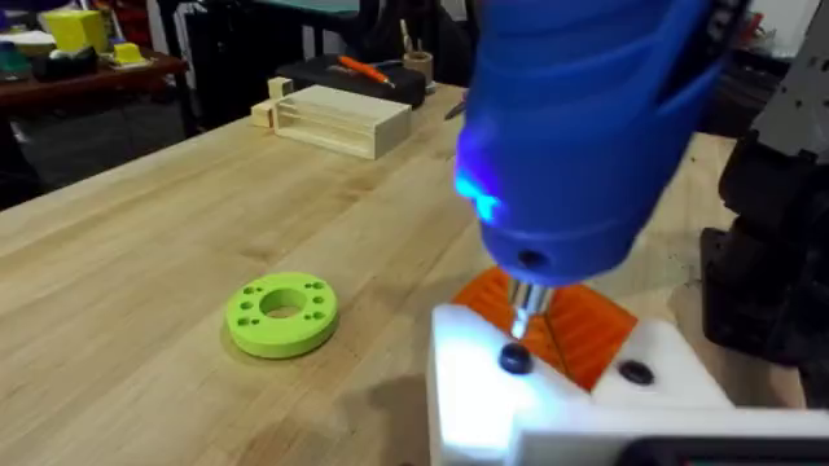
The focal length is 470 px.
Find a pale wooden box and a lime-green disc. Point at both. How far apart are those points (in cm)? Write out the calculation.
Pale wooden box: at (358, 124), depth ~ 68.2 cm
Lime-green disc: at (280, 316), depth ~ 39.7 cm
Difference across the image ~ 23.2 cm
Depth difference = 68.2 - 39.7 = 28.5 cm
Total distance = sqrt(difference across the image**2 + depth difference**2) = sqrt(23.2**2 + 28.5**2) = 36.7 cm
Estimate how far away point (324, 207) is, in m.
0.560
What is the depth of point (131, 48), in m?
1.425
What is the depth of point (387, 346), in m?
0.381
